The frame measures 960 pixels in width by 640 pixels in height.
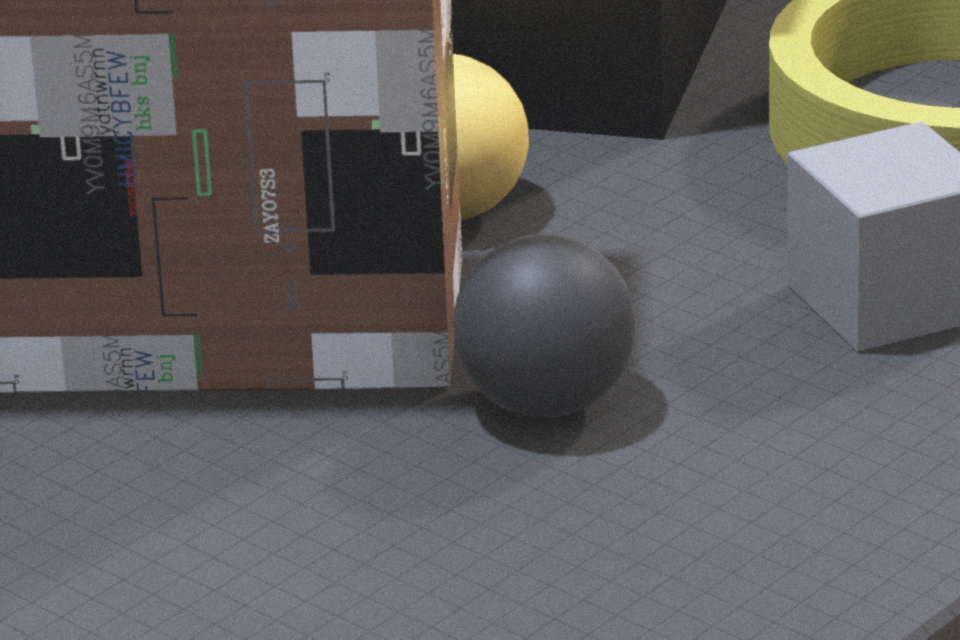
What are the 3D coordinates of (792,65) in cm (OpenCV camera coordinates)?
(7.6, -6.2, 95.6)

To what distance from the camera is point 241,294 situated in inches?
34.05

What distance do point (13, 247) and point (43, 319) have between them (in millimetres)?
19

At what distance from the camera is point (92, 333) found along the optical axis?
0.871 m

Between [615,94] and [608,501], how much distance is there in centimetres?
17.0

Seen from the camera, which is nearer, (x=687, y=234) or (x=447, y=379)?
(x=447, y=379)

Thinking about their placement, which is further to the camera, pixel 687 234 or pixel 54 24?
pixel 687 234

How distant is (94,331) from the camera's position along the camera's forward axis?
2.857 ft

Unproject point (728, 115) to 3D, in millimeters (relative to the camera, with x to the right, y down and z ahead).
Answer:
(62, -51, 987)

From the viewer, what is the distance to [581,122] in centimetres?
98.0

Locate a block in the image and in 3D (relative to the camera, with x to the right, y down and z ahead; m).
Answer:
(877,234), at (0.087, -0.019, 0.869)

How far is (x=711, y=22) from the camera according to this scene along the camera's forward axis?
102.7cm

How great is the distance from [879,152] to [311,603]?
18.0 cm

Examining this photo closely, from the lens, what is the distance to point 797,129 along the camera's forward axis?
3.127 feet

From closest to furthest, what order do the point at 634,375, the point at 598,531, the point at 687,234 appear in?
the point at 598,531
the point at 634,375
the point at 687,234

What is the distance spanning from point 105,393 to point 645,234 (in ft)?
0.458

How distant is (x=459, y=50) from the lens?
97.9 centimetres

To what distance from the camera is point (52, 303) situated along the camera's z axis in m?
0.868
